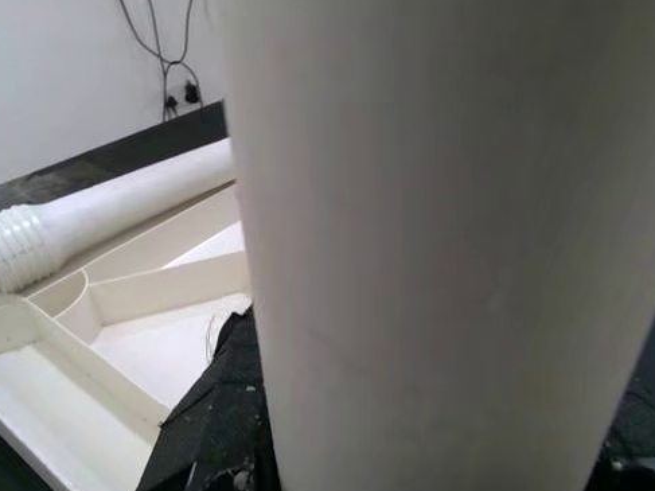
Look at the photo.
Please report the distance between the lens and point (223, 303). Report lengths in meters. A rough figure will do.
~0.36 meters
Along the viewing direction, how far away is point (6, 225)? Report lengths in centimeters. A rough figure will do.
~33 centimeters
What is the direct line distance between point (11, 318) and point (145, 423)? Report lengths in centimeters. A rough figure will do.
~11 centimeters
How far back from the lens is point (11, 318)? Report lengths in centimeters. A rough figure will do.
~32 centimeters
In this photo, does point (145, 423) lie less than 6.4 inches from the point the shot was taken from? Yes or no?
no
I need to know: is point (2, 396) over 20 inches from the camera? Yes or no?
no
